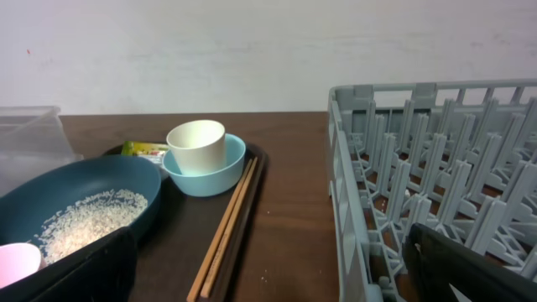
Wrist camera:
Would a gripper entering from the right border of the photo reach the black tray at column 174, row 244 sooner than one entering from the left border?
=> no
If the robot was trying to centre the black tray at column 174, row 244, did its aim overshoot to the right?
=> yes
